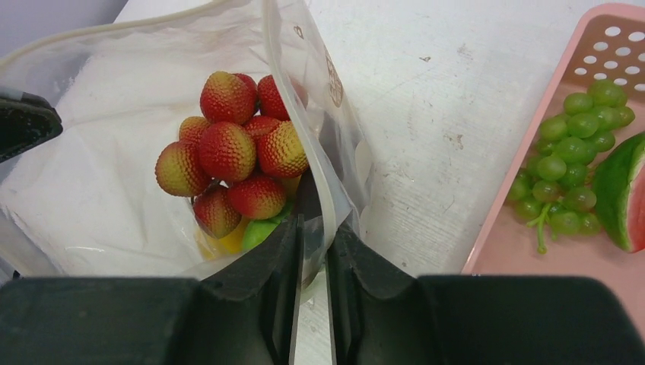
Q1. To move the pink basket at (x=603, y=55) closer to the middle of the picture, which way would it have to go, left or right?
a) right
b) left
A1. b

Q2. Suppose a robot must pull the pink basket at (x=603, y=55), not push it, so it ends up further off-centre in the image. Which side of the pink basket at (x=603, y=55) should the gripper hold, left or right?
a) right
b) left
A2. a

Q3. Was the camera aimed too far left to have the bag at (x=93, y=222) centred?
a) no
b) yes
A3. a

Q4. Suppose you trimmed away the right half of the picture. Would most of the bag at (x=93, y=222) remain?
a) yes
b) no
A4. a

